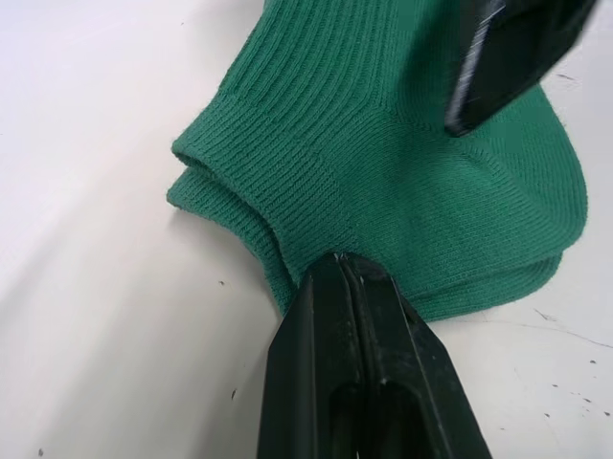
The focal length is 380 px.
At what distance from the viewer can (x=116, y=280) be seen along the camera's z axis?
0.11 meters

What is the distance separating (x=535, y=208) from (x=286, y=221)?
6.8cm

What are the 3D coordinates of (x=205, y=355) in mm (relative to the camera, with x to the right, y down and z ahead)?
(-27, 33, 99)

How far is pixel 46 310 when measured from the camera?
0.352ft

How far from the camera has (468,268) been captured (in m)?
0.09

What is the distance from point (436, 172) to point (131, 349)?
9.6 cm

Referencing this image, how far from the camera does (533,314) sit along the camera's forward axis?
0.10 m

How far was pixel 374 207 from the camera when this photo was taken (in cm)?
9.8

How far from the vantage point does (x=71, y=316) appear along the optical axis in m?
0.11

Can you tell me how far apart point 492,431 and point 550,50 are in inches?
3.51

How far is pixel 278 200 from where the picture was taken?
0.09m

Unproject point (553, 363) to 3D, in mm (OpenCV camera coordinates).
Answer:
(65, 36, 99)

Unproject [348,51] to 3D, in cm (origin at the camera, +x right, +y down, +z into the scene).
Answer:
(1.0, -4.5, 9.5)

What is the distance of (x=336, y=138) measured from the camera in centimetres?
9.3

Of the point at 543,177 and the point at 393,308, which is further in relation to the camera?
the point at 543,177

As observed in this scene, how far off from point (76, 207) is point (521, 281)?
0.14 m

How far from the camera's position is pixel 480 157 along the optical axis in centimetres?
10.6

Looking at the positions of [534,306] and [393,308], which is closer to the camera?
[393,308]

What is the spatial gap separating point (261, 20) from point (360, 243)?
57 mm

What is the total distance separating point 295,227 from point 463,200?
46 millimetres
